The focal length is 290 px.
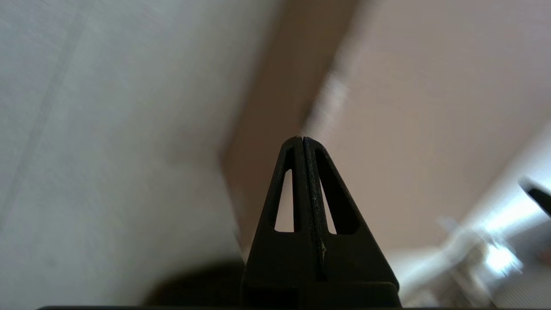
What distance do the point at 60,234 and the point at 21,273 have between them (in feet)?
0.32

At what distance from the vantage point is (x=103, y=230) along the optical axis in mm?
424

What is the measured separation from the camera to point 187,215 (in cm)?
46.2

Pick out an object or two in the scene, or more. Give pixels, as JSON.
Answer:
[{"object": "box", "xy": [418, 128]}]

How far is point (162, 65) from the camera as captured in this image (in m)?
0.31

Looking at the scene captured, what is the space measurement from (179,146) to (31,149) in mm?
159

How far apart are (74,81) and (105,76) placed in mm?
29

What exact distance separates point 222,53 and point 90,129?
176 millimetres

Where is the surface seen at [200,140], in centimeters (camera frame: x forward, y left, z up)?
(38.7, 10.1, 2.0)

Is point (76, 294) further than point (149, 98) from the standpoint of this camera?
Yes

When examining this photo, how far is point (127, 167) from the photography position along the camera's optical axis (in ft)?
1.23

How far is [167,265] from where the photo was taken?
1.695 feet

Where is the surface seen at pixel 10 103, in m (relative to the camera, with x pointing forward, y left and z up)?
(0.287, 0.266, 0.051)

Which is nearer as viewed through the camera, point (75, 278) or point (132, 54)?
point (132, 54)

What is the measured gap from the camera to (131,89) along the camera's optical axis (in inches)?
12.56

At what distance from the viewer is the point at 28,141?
0.31m

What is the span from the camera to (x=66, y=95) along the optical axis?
30.0cm
